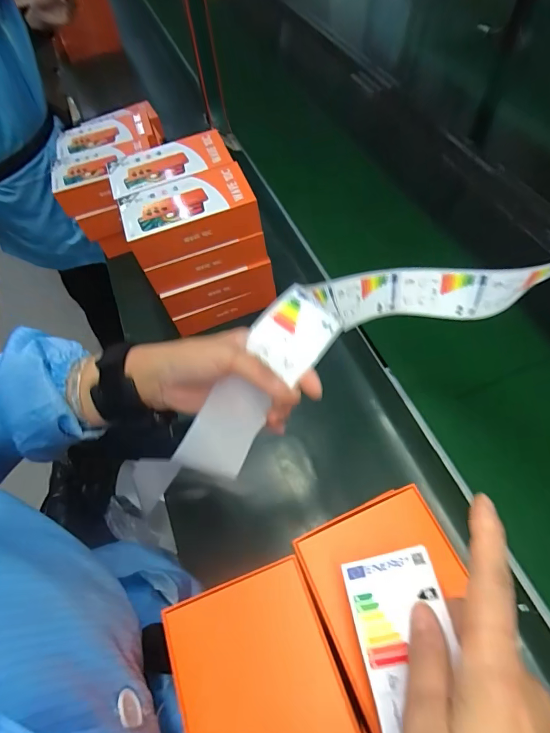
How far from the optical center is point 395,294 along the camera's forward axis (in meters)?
0.483

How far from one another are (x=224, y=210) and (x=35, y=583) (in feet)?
1.574

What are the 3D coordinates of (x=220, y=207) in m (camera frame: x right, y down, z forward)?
(-0.075, -0.219, 0.547)

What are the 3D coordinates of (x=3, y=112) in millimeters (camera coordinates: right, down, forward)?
(-554, -519, 810)

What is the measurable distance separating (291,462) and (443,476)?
8.50 inches

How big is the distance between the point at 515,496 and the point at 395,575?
0.502 meters

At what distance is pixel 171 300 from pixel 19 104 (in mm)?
596

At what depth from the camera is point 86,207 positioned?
0.719m

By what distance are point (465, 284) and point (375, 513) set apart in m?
0.285

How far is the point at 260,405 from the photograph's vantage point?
33.3 centimetres

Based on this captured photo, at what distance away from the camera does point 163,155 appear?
61.0 cm

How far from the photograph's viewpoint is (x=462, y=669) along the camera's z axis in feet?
0.527

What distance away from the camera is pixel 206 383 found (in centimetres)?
29.4

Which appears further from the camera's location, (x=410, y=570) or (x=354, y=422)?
(x=354, y=422)

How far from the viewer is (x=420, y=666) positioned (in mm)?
178

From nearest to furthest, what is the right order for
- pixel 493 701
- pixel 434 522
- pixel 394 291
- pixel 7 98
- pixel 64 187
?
pixel 493 701
pixel 434 522
pixel 394 291
pixel 64 187
pixel 7 98

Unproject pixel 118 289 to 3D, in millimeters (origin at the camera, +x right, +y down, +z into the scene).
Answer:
(-343, -169, 867)

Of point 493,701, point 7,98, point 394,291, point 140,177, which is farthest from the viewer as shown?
point 7,98

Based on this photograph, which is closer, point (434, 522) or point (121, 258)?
point (434, 522)

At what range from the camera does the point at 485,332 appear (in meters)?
0.594

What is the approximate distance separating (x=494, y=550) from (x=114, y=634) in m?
0.206

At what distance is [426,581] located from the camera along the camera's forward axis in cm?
21.5
